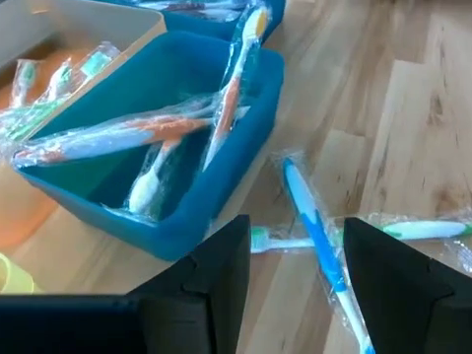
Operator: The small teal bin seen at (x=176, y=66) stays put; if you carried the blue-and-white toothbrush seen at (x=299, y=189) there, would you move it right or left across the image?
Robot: Left
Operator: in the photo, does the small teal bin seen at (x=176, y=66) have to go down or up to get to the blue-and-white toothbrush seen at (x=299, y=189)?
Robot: Down
